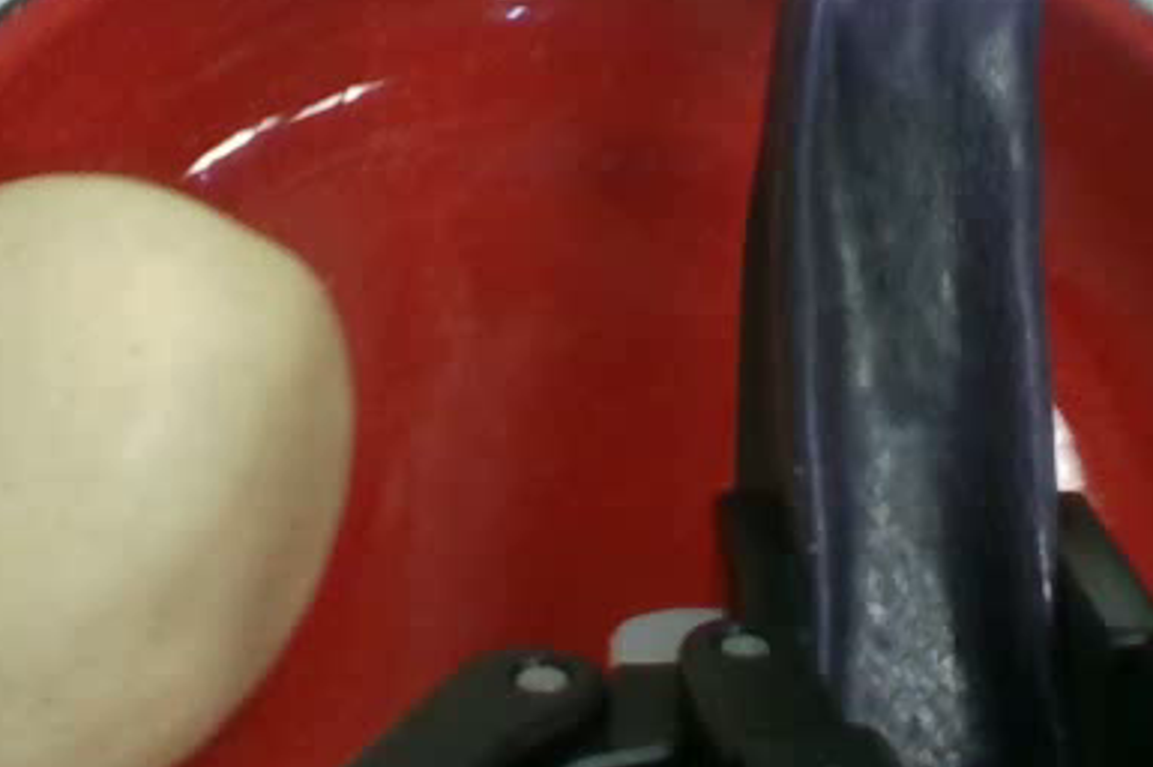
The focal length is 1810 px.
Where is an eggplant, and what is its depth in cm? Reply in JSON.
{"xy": [896, 429], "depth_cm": 16.4}
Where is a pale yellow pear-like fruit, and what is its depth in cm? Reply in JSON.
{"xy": [58, 459], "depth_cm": 22.8}
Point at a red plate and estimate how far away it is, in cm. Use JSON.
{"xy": [453, 55], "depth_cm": 30.7}
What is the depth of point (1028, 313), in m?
0.169
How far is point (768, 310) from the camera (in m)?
0.174
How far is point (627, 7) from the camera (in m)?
0.310
